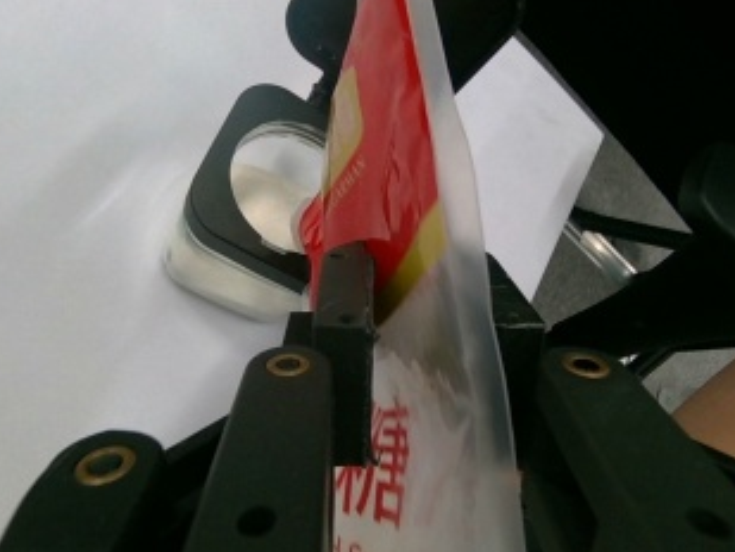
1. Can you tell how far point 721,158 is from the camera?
35.2 cm
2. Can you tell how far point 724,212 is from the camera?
33.5 cm
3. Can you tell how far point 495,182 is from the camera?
37.0 cm
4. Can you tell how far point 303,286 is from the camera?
19.6 cm
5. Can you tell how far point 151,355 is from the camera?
23.8 cm
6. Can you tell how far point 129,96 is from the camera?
26.2 cm
